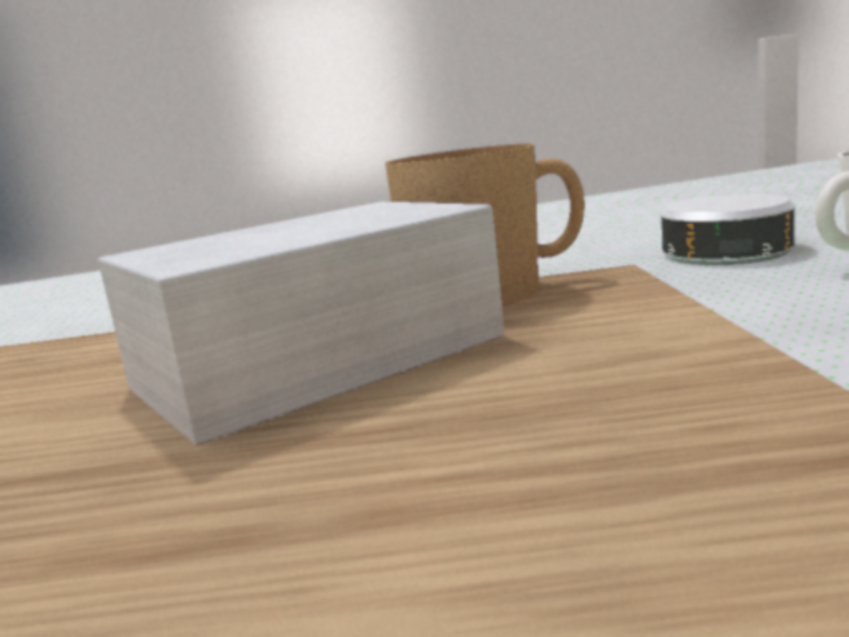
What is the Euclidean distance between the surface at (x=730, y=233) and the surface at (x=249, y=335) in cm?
approx. 32 cm

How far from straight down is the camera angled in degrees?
approx. 75 deg

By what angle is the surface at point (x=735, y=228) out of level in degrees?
approx. 89 deg

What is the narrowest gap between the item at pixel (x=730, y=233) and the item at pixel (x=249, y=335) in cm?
approx. 17 cm

